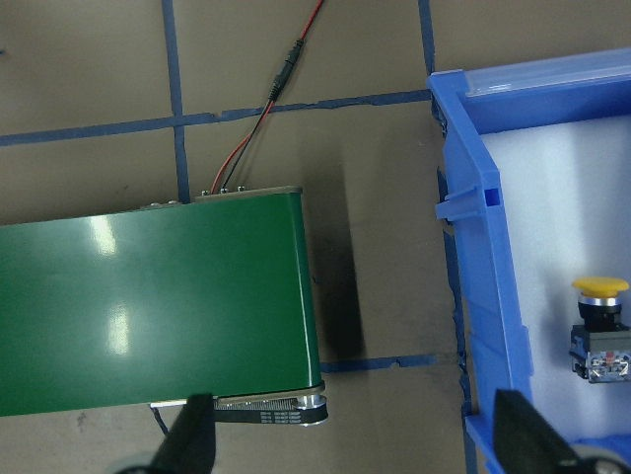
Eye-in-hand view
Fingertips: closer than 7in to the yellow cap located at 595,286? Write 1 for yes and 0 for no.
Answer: 0
